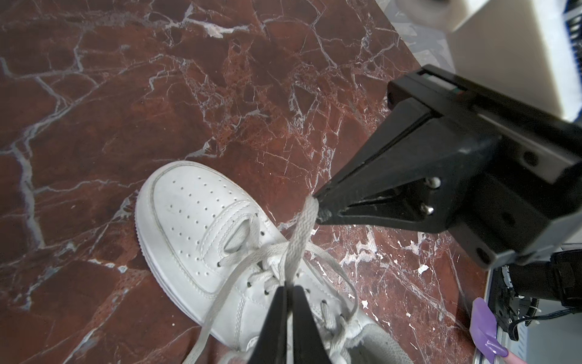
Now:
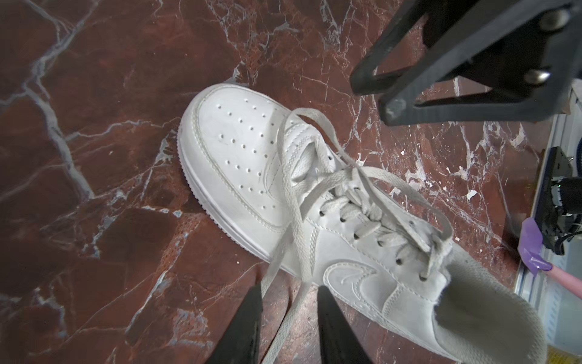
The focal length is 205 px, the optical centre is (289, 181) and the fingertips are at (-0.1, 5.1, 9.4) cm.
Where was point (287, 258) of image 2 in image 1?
[216, 325]
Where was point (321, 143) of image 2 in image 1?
[255, 221]
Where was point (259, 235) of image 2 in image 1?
[192, 300]
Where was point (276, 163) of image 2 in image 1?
[214, 235]
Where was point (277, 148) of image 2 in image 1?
[216, 221]
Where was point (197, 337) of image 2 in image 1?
out of view
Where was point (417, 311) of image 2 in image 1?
out of view
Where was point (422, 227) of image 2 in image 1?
[334, 307]
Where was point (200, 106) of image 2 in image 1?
[157, 180]
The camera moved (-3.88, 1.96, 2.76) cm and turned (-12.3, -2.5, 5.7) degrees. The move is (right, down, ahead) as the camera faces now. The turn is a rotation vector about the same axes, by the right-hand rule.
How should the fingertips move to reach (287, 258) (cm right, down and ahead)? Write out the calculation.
Same point in image 1: (216, 325)
Lens distortion: small
Corrected for the turn = (216, 325) rotated by (12.3, 2.5, -5.7) degrees = (244, 271)
Parallax in x = 244 − 287 = -43 px
Pixels from centre = 244 − 289 = -45 px
Depth = (focal length × move right − pixels from centre × move ahead) ÷ parallax = (205 × (-3.88) − (-45) × 2.76) ÷ (-43) = (-795.4 − (-124.2)) ÷ (-43) = -671.2 ÷ (-43) = 15.6 cm
Right of the camera ≈ -0.2 cm
Down from the camera ≈ 5.5 cm
From the fingertips = (right, down, depth) − fingertips = (-0.2, 5.5, 15.6) − (-0.1, 5.1, 9.4) = (-0.1, 0.4, 6.2) cm
If I closed now, would that point be between the fingertips? no
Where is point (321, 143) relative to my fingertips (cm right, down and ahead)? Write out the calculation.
Same point in image 1: (255, 221)
Lens distortion: small
Corrected for the turn = (255, 221) rotated by (12.3, 2.5, -5.7) degrees = (267, 179)
Parallax in x = 267 − 321 = -54 px
Pixels from centre = 267 − 289 = -22 px
Depth = (focal length × move right − pixels from centre × move ahead) ÷ parallax = (205 × (-3.88) − (-22) × 2.76) ÷ (-54) = (-795.4 − (-60.72)) ÷ (-54) = -734.68 ÷ (-54) = 13.6 cm
Right of the camera ≈ 2.1 cm
Down from the camera ≈ -2.3 cm
From the fingertips = (right, down, depth) − fingertips = (2.1, -2.3, 13.6) − (-0.1, 5.1, 9.4) = (2.2, -7.4, 4.2) cm
If I closed now, would that point be between the fingertips? no
